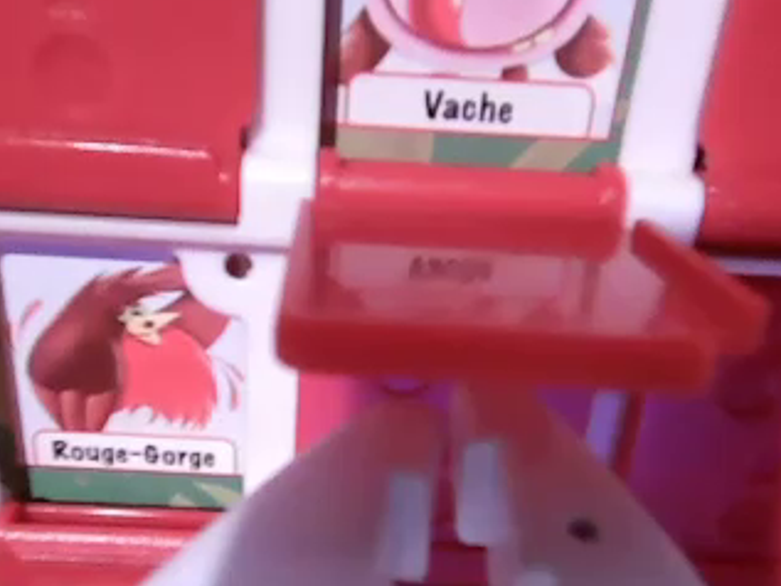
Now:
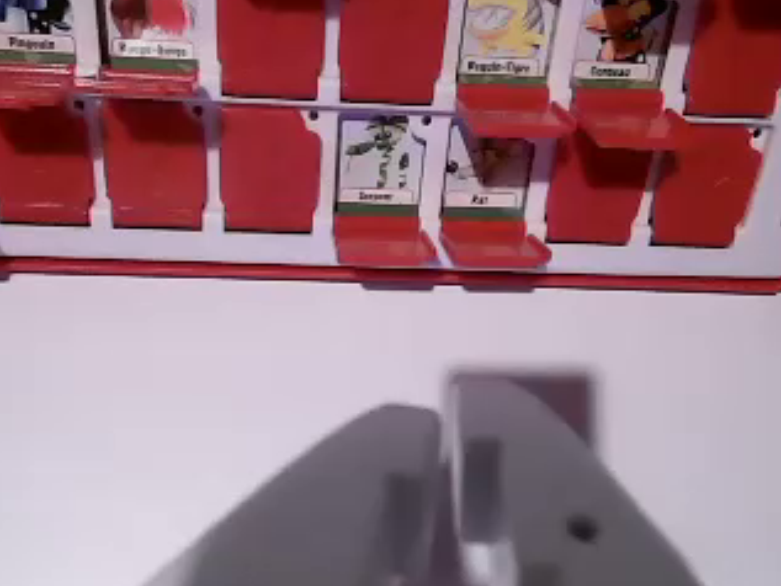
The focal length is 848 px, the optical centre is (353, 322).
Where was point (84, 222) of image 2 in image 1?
out of view
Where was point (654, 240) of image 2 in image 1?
out of view
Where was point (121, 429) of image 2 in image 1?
out of view
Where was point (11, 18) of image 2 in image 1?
out of view
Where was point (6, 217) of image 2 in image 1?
out of view
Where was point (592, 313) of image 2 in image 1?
out of view
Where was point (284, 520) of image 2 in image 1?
on the gripper
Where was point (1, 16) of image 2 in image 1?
out of view
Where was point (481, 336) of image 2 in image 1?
out of view
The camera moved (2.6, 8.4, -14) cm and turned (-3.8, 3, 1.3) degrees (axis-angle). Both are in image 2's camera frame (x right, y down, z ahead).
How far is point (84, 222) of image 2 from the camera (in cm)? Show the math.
In image 1: out of view, so can't triangulate
Depth by eye ≈ 24.9 cm
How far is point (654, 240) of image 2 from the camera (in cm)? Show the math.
In image 1: out of view, so can't triangulate
Depth by eye ≈ 26.1 cm
